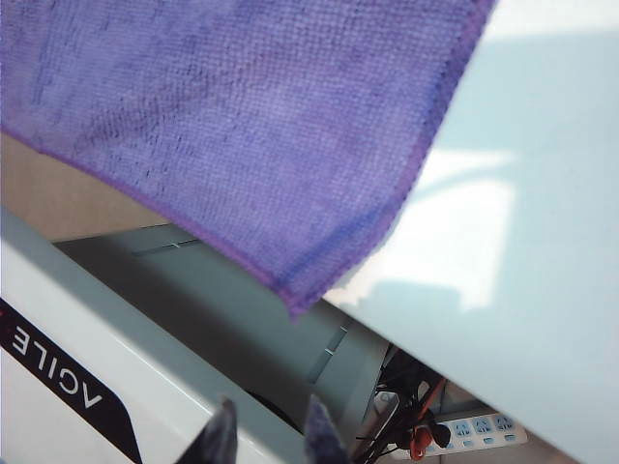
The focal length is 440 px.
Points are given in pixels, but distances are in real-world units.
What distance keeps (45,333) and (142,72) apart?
0.146m

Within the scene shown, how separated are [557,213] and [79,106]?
169mm

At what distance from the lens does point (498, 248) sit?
5.02 inches

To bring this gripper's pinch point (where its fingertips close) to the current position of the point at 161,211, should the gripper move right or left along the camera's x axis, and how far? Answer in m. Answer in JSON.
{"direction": "left", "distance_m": 0.049}

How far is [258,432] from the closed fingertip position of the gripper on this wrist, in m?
0.114

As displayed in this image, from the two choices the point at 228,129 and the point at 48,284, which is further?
the point at 48,284

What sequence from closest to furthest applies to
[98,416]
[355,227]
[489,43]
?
[489,43]
[355,227]
[98,416]

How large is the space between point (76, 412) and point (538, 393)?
21.1cm

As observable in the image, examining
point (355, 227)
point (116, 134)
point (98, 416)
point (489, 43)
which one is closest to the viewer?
point (489, 43)

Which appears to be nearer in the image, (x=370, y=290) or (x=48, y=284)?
(x=370, y=290)

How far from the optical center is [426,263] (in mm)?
137

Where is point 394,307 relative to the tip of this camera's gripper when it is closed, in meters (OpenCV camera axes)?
(0.035, -0.012, 0.048)

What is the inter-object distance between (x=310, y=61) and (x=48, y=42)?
11.2 centimetres

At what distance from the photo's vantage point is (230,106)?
0.147 m

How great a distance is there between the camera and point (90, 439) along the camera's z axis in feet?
0.732

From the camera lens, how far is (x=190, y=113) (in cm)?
15.3

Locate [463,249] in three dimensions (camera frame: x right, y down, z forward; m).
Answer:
(0.044, 0.006, 0.131)

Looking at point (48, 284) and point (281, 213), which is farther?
point (48, 284)

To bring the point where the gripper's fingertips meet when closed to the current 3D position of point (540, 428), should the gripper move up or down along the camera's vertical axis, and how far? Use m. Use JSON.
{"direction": "down", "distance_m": 0.023}

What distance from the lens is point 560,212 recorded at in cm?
11.9

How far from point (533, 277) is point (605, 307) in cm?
1.9

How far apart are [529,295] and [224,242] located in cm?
10.0

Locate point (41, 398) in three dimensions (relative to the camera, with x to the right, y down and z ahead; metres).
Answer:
(-0.144, 0.088, 0.232)

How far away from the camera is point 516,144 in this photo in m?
0.119

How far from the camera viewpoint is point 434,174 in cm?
13.0

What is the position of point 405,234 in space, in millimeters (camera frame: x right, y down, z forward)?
(28, 1, 137)

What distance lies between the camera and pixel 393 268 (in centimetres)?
14.1
